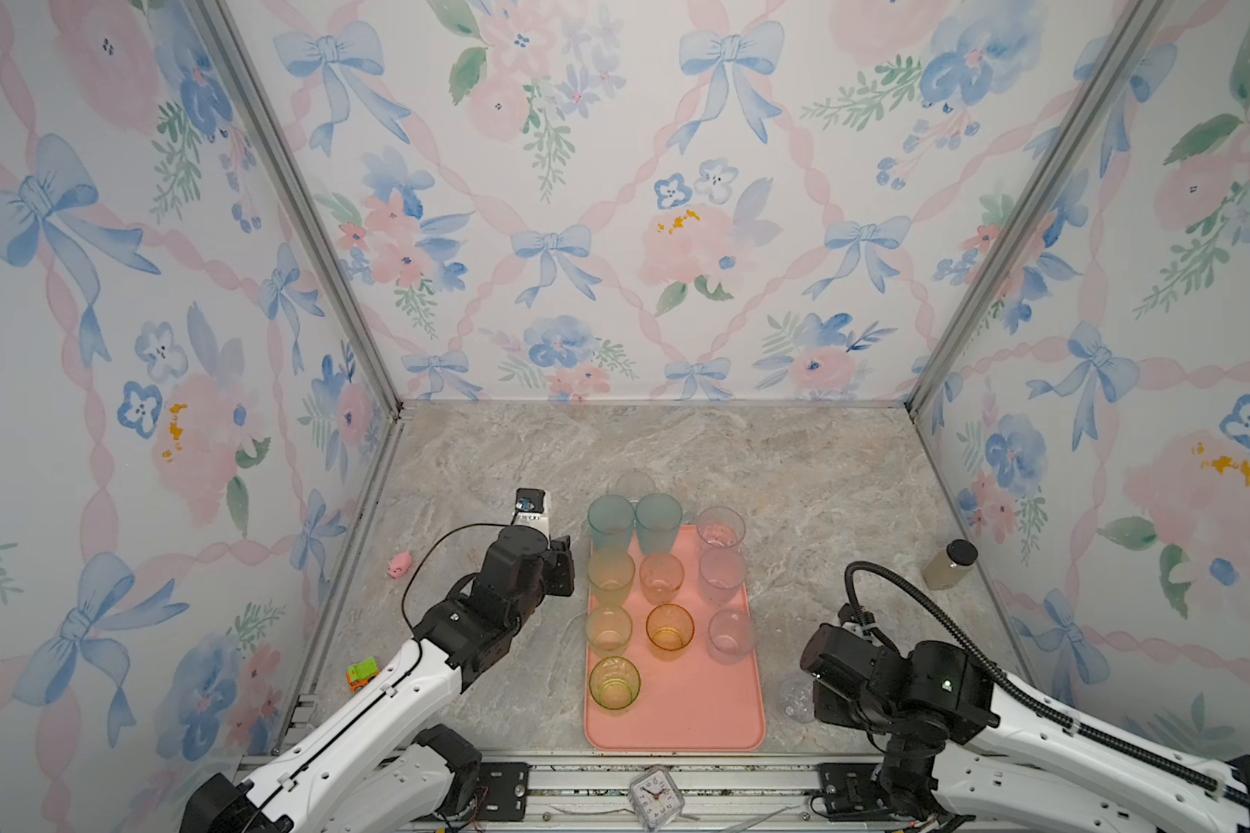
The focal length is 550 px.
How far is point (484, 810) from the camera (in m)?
0.74
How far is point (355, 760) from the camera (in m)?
0.45
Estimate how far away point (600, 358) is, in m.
1.20
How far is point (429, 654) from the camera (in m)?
0.53
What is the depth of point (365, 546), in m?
1.03
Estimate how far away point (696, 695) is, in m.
0.83
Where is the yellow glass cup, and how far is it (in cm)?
(671, 628), 89.4 cm
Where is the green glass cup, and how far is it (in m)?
(615, 683), 0.846 m
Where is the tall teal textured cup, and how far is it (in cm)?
(609, 518), 91.8 cm
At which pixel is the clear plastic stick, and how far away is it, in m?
(739, 828), 0.732 m
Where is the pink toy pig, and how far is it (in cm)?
(397, 566), 95.6 cm
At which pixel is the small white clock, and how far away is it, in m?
(655, 795), 0.737 m
